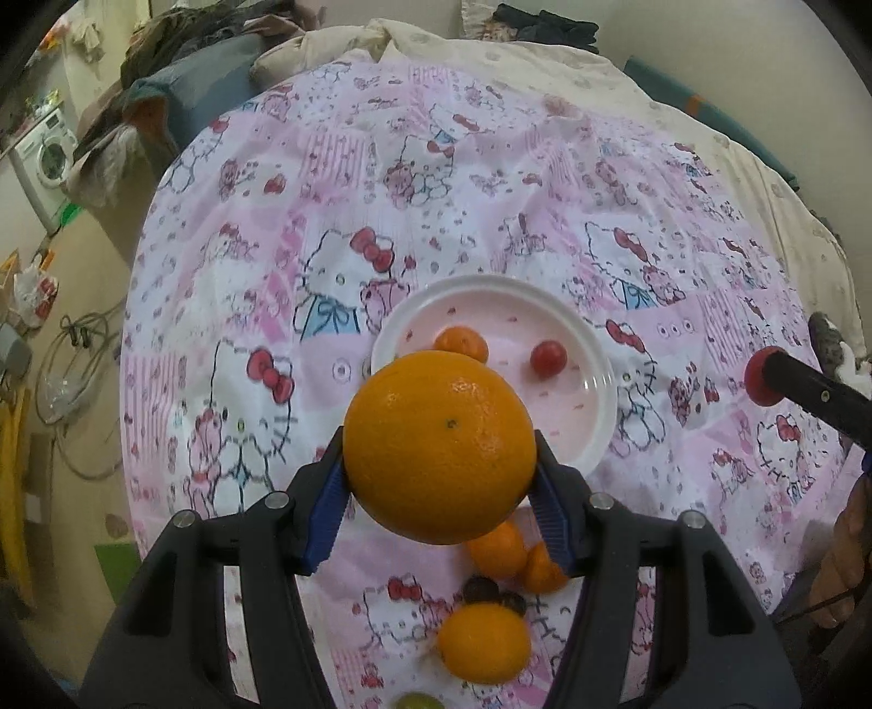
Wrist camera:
what is distance of the large orange at column 437, row 439 to the camera
a) 5 centimetres b) 3 centimetres c) 9 centimetres d) 14 centimetres
c
what is distance of the pink Hello Kitty cloth to the camera
a) 38 centimetres b) 18 centimetres
a
what is distance of the cherry tomato at column 549, row 355 to the camera
a) 13 centimetres b) 119 centimetres c) 27 centimetres d) 56 centimetres
c
what is distance of the pink plate to the camera
a) 9 centimetres b) 27 centimetres c) 15 centimetres
b
Before the grasp: does the cherry tomato at column 549, row 355 fit within a 1 centimetre grip aperture?
a) No b) Yes
a
